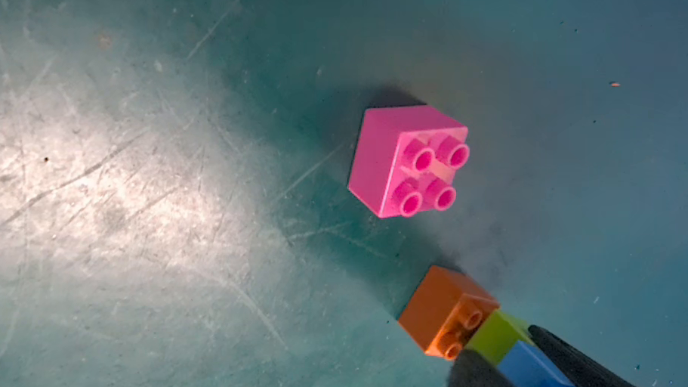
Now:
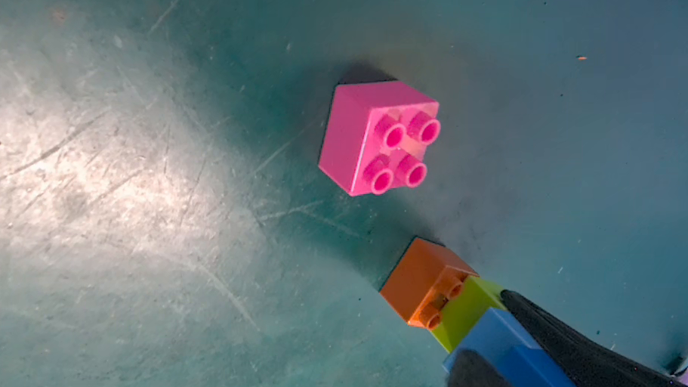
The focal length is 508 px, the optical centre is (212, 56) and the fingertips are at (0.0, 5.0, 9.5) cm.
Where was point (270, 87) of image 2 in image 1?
[301, 110]
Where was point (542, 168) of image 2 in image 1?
[574, 195]
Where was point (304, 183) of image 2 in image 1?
[333, 204]
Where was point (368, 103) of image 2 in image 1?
[397, 126]
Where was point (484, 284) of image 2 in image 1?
[510, 318]
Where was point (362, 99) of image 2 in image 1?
[392, 123]
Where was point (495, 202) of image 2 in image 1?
[525, 229]
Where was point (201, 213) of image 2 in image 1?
[232, 231]
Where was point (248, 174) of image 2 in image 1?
[278, 194]
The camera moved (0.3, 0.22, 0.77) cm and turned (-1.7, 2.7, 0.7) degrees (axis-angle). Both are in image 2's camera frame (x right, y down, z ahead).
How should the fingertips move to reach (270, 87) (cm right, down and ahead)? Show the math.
Same point in image 1: (301, 110)
Lens distortion: small
Corrected for the turn = (301, 110) rotated by (1.7, -2.7, -0.7) degrees = (277, 94)
Parallax in x = 277 - 270 = 7 px, too small to triangulate
Estimated depth ~ 16.6 cm
Right of the camera = (x - centre x) * depth / focal length = (270 - 212) * 16.6 / 508 = 1.9 cm
Down from the camera = (y - centre y) * depth / focal length = (87 - 56) * 16.6 / 508 = 1.0 cm
Offset = (right, down, depth) - fingertips = (1.9, 1.0, 16.6) - (0.0, 5.0, 9.5) = (1.9, -4.0, 7.1) cm
Between the fingers? no
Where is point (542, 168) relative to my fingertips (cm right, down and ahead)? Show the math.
Same point in image 1: (574, 195)
Lens distortion: small
Corrected for the turn = (574, 195) rotated by (1.7, -2.7, -0.7) degrees = (538, 171)
Parallax in x = 538 - 542 = -4 px, too small to triangulate
Estimated depth ~ 26.4 cm
Right of the camera ~ 17.2 cm
Down from the camera ~ 5.4 cm
Offset = (right, down, depth) - fingertips = (17.2, 5.4, 26.4) - (0.0, 5.0, 9.5) = (17.2, 0.4, 16.9) cm
Between the fingers? no
